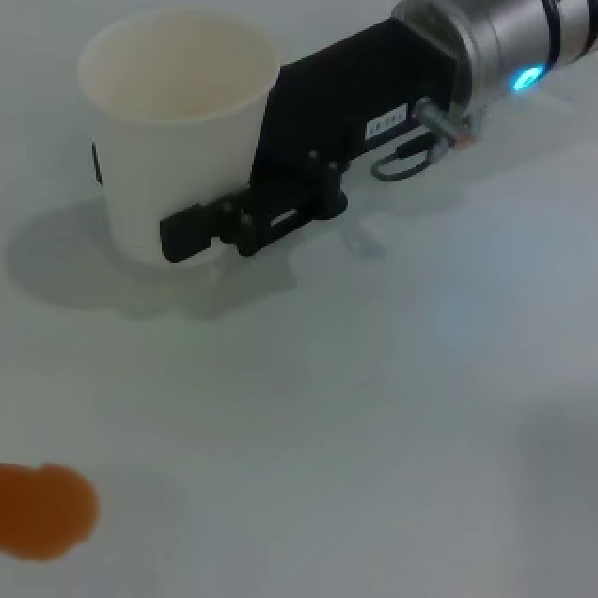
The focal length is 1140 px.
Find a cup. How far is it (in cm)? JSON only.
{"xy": [175, 126], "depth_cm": 40.5}
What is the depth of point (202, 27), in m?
0.444
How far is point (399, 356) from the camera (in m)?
0.470
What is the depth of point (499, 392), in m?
0.459
